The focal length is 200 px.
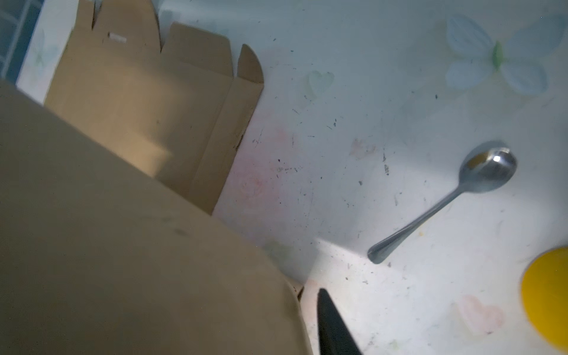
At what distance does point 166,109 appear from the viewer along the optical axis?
332 mm

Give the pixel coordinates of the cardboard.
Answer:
(138, 261)

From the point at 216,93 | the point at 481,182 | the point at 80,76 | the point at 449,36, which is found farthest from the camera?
the point at 80,76

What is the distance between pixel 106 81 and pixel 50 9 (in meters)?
0.285

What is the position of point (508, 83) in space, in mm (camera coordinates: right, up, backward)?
(230, 101, -211)

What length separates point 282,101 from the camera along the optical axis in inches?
10.97

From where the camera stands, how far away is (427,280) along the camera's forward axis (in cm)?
21.3

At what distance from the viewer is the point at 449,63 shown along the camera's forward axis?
227mm

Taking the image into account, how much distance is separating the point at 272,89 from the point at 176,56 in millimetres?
189

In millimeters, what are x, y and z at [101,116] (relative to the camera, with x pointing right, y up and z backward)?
(-352, 121, -375)

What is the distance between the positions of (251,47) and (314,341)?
38.2cm

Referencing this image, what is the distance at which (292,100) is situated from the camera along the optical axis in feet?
0.902

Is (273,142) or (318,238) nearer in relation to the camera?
(318,238)

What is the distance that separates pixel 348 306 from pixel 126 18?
0.588 meters

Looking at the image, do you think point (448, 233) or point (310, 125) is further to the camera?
point (310, 125)

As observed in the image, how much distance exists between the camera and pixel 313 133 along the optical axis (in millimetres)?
263

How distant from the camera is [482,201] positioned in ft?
0.679

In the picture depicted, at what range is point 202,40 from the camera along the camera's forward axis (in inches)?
12.34

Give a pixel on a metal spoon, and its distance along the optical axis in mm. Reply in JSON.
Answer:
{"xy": [445, 203], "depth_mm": 214}
